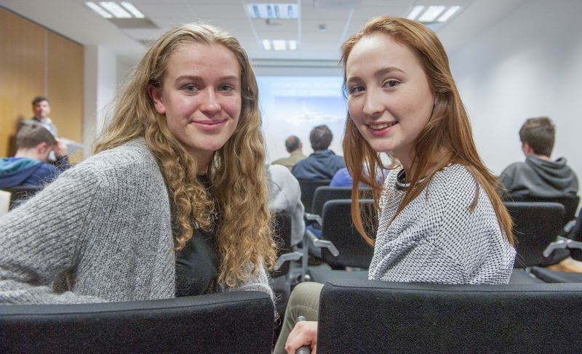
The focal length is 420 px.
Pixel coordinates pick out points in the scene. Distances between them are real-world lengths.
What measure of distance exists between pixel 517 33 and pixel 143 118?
5636mm

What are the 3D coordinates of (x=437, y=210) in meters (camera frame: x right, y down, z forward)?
(0.27, 0.06, 0.78)

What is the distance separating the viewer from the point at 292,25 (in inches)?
232

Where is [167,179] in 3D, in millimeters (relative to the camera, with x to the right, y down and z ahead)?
(-266, 5, 915)

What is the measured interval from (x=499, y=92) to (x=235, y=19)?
3757mm

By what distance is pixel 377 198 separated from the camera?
125cm

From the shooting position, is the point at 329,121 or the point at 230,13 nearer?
the point at 230,13

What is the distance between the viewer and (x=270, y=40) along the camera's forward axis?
677 centimetres

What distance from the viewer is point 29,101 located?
6133 mm

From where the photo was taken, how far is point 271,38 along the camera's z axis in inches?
261

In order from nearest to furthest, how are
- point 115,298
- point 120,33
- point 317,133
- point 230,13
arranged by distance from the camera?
point 115,298 < point 317,133 < point 230,13 < point 120,33

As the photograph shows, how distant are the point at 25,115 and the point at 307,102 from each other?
16.2ft

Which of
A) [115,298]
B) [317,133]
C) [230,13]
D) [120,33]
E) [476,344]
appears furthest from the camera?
[120,33]

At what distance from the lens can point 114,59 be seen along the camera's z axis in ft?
27.3

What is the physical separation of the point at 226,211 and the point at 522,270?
164cm

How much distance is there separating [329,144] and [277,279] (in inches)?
78.4

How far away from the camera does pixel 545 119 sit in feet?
10.4

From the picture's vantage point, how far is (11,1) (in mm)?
5324

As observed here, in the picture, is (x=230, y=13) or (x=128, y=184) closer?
(x=128, y=184)

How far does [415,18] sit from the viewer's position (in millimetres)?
5711

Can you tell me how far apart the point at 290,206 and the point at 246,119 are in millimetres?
1134

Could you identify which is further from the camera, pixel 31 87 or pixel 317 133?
pixel 31 87

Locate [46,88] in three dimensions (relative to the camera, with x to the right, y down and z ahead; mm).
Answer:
(-3792, -1379, 6598)
